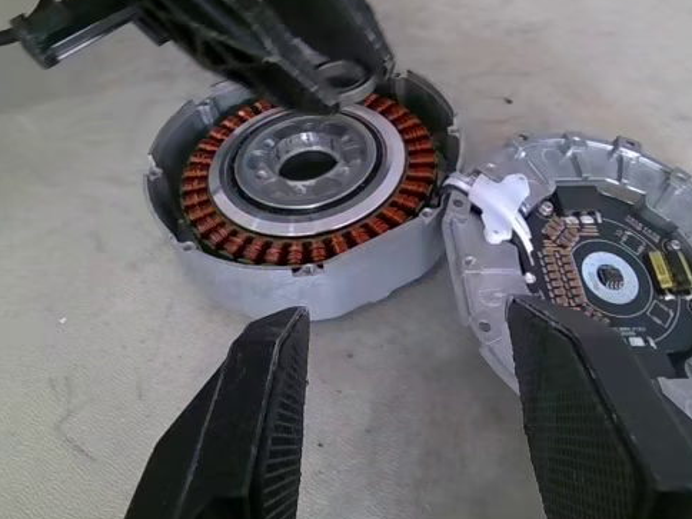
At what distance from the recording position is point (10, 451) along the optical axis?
0.502 ft

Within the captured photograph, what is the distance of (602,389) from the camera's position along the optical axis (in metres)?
0.067

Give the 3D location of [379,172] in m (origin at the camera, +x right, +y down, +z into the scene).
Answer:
(0.010, -0.025, 0.165)

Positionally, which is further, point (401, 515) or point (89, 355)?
point (89, 355)

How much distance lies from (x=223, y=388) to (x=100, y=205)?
0.515 ft

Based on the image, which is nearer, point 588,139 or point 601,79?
point 588,139

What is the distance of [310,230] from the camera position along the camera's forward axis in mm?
154

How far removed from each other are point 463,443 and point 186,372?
0.259 ft

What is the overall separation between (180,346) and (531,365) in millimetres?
106

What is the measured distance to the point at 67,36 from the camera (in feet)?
0.521

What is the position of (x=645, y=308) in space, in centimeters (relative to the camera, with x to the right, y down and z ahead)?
(7.9, 1.3, 14.5)

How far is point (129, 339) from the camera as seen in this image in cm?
17.0

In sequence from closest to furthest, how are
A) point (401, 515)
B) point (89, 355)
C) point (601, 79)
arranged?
1. point (401, 515)
2. point (89, 355)
3. point (601, 79)

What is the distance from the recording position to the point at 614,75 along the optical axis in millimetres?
225

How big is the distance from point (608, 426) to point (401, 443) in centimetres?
8.4

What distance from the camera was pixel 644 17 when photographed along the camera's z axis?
0.808 feet

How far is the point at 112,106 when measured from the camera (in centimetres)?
24.3

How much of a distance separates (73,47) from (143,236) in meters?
0.062

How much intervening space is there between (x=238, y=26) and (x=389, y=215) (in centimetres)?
6.2

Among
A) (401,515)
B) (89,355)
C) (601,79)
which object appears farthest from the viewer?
(601,79)

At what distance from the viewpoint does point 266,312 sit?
0.156 m

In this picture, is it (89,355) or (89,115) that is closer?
(89,355)

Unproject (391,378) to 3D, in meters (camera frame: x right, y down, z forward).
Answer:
(0.012, 0.032, 0.153)
